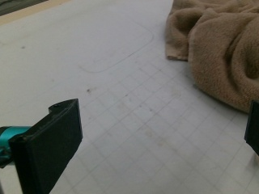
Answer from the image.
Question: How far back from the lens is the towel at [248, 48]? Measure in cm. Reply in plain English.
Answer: In this image, the depth of the towel at [248, 48] is roughly 18.6 centimeters.

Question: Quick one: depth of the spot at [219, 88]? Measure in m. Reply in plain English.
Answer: In this image, the depth of the spot at [219, 88] is roughly 0.203 meters.

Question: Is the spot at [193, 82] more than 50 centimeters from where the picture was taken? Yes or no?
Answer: No

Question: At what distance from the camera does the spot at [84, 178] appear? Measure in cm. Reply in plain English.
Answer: In camera coordinates, the spot at [84, 178] has a depth of 17.6 centimeters.

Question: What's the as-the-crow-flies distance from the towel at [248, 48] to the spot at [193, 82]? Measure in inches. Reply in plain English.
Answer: The distance of the towel at [248, 48] from the spot at [193, 82] is about 3.2 inches.

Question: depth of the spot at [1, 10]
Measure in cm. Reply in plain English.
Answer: From the lens, the spot at [1, 10] is about 161.9 centimeters away.

